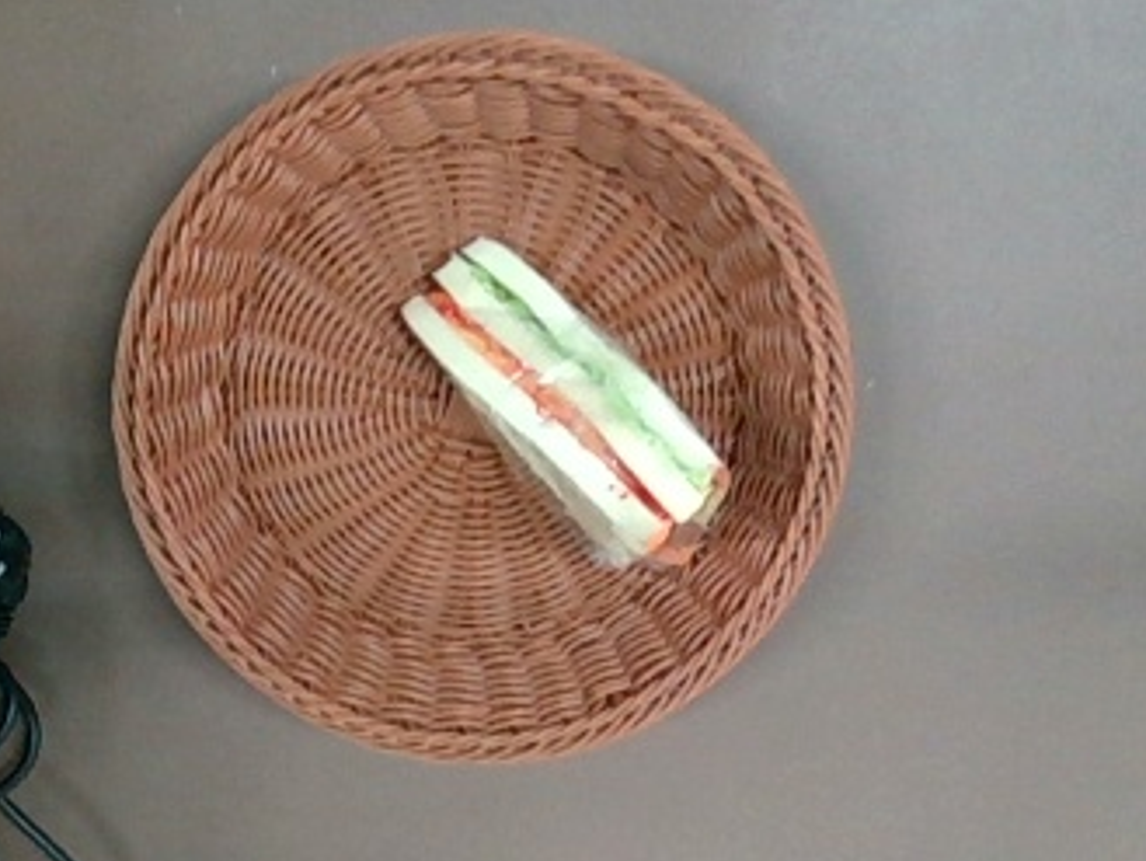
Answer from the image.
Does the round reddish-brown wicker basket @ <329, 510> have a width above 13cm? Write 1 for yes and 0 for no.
1
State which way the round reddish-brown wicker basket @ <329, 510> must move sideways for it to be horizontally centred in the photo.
Right
